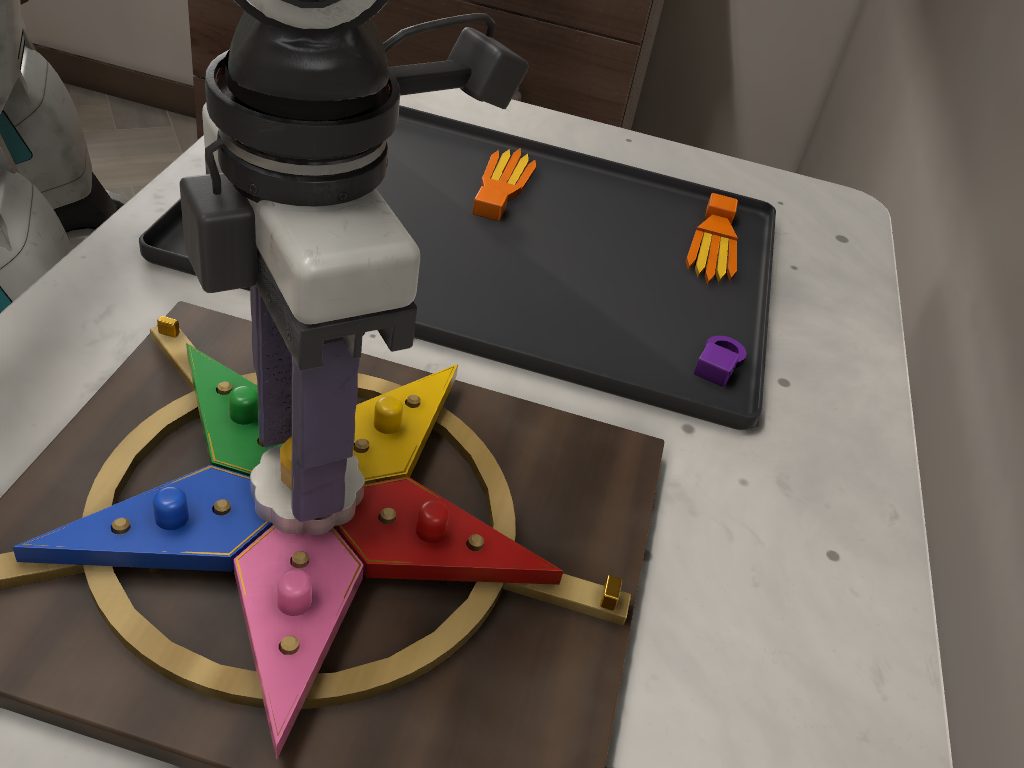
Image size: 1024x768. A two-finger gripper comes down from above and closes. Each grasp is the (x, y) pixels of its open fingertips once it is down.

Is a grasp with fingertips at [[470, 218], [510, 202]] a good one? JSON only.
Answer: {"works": true}

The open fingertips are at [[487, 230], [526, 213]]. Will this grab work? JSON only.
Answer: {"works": false, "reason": "slips"}

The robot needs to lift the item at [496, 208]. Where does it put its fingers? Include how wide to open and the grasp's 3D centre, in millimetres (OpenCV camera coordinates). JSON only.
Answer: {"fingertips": [[463, 201], [516, 216]], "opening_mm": 46, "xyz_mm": [-18, -145, 787]}

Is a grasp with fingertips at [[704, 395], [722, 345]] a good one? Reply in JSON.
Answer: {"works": true}

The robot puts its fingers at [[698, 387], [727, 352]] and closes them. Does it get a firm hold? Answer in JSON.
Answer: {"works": true}

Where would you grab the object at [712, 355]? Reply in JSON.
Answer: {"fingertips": [[684, 356], [745, 382]]}

